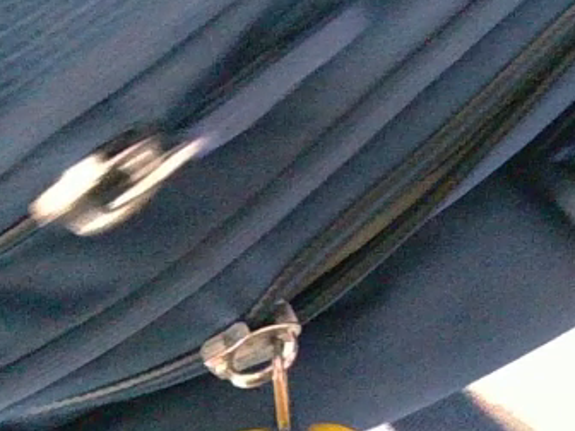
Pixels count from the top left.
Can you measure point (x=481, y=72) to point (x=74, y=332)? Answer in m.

0.075m

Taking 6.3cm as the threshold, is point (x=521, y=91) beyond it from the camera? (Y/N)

Y

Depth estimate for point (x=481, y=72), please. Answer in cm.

10.2cm

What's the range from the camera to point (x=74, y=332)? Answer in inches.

4.1in

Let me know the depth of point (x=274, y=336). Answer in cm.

11.2cm

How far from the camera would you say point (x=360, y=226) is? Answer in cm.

11.0cm

